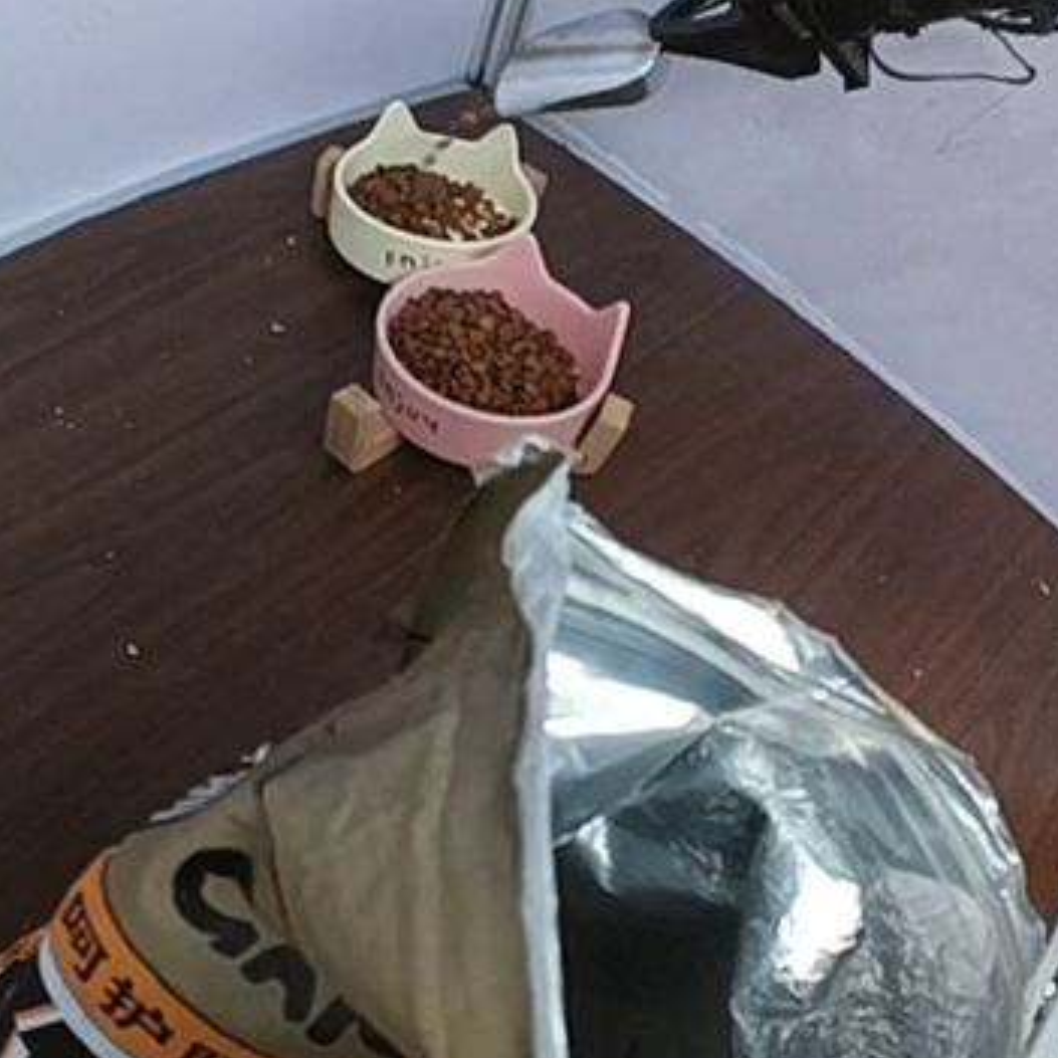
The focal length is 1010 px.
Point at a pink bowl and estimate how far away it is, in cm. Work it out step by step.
Location: (456, 432)
Endpoints: (374, 375), (626, 327)
Apparent size = √((626 - 374)² + (375 - 327)²) = 257 px
True size ≈ 13.6 cm
Depth = focal length × true size / apparent size = 1010 × 13.6 / 257 = 53.4 cm
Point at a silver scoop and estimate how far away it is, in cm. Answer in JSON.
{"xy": [601, 61], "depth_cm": 50.1}
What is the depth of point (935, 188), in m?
0.649
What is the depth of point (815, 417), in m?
0.643
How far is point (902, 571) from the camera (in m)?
0.585
